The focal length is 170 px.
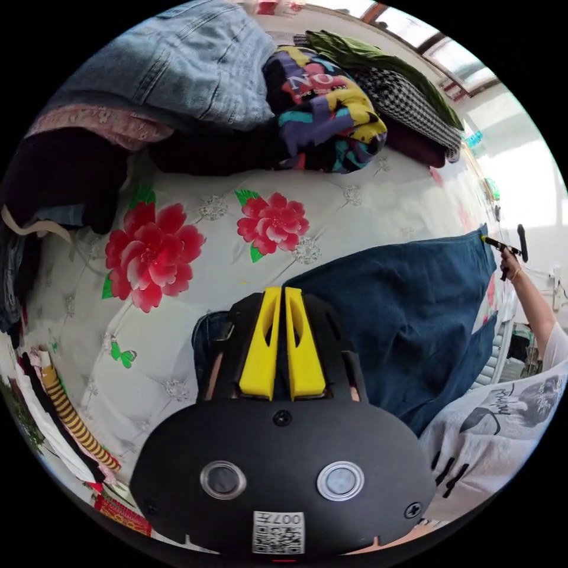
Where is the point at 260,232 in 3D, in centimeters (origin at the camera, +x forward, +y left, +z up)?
(17.0, 2.6, 5.9)

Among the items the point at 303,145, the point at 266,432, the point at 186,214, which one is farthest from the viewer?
the point at 186,214

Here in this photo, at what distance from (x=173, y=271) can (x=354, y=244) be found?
209mm

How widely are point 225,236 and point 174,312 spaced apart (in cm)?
9.5

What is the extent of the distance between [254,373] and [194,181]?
20.8 cm

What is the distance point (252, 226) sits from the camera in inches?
6.62

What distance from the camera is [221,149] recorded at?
12.5 centimetres

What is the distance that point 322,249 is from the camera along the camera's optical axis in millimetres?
182

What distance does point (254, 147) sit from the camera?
0.132 m

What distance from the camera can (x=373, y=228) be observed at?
0.197m

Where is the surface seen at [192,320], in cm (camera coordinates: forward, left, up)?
(15.4, 9.5, -3.2)

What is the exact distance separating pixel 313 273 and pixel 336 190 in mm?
116

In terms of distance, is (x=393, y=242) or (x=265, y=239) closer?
(x=265, y=239)

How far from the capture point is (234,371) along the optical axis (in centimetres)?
6.6

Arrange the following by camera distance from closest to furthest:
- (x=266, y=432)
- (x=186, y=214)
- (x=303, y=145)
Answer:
(x=266, y=432), (x=303, y=145), (x=186, y=214)

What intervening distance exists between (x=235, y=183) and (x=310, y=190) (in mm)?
90

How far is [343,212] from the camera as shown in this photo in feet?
0.621

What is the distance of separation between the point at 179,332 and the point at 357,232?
0.236 metres

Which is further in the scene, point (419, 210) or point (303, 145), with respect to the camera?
point (419, 210)

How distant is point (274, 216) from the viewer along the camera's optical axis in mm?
173

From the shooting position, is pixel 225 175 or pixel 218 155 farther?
pixel 225 175

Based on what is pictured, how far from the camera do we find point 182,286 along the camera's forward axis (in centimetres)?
15.3

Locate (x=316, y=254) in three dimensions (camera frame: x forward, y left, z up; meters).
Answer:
(0.181, -0.034, 0.039)
